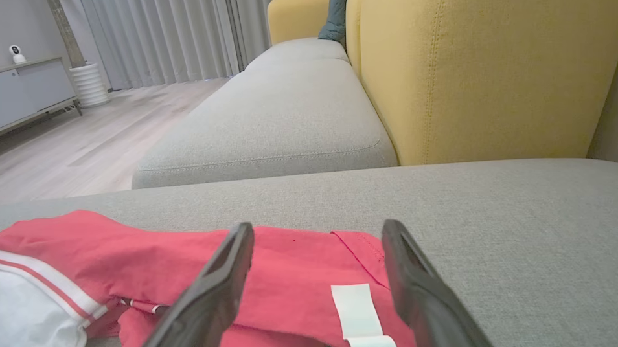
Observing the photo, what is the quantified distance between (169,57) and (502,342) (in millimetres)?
4148

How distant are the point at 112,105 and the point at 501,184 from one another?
3456 mm

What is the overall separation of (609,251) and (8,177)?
2.369m

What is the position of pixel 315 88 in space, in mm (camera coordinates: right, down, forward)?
(19, -251, 977)

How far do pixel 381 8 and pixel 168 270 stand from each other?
849 millimetres

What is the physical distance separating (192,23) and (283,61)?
246.7 cm

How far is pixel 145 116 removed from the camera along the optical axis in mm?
2529

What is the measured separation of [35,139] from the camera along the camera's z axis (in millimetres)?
2339

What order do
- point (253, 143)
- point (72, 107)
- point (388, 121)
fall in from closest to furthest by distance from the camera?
point (253, 143)
point (388, 121)
point (72, 107)

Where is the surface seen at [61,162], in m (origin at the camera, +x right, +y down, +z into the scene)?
(-1.396, -0.064, 1.800)

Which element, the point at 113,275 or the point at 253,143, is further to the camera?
the point at 253,143

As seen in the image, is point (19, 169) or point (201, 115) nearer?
point (201, 115)

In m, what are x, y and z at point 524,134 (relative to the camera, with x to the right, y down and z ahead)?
(0.351, -0.063, 0.519)

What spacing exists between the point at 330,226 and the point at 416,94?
345 millimetres

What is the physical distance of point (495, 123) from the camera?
1.690 feet

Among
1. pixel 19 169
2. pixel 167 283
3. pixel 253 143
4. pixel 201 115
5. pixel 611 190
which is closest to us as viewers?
pixel 167 283

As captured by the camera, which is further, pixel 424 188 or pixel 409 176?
pixel 409 176

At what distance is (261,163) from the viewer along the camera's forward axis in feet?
2.070

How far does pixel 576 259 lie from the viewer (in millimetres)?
245

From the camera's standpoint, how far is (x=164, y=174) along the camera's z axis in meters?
0.649

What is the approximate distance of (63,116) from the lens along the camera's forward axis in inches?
115.80

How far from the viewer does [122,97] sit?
3.452 metres

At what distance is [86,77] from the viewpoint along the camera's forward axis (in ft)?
9.908
